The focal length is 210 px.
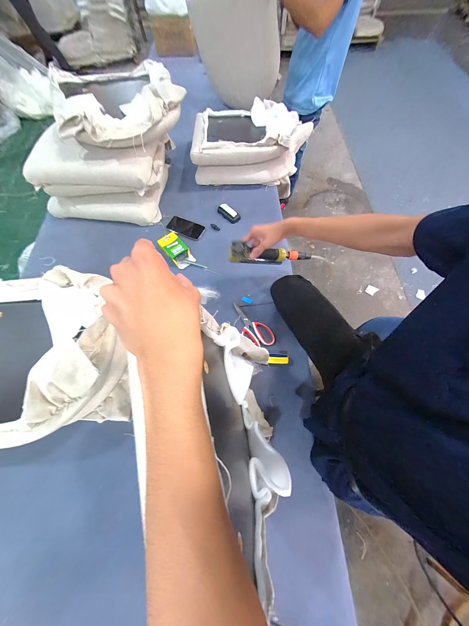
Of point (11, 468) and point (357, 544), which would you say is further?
point (357, 544)

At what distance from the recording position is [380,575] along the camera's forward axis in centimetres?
99.8

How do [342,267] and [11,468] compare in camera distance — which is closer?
[11,468]

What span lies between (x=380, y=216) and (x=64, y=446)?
0.963 metres

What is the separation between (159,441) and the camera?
139 millimetres

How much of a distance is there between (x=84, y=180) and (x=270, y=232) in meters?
0.768

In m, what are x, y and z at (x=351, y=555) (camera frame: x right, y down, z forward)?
(0.588, 1.213, 1.026)

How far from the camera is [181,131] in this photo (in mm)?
1076

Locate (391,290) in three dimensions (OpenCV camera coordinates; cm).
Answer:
(115.6, -16.6, 149.4)

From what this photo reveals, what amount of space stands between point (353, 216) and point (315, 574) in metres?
0.831

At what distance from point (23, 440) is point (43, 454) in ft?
0.493

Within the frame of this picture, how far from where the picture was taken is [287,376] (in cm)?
62.8

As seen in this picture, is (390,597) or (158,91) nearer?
(158,91)

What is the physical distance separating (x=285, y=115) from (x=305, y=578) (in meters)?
1.630

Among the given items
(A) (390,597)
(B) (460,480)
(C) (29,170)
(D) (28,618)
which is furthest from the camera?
(A) (390,597)

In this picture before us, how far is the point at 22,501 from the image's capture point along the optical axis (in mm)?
545

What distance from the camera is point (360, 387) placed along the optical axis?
0.431 m

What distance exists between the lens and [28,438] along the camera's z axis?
1.561ft

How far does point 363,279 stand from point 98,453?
1798 millimetres

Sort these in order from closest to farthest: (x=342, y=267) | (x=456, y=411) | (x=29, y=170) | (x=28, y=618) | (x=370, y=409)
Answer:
(x=456, y=411), (x=370, y=409), (x=28, y=618), (x=29, y=170), (x=342, y=267)

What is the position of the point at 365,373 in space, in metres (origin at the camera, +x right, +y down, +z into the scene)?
(0.278, 0.127, 0.431)

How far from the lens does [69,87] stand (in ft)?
2.806

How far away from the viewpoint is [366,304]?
57.94 inches
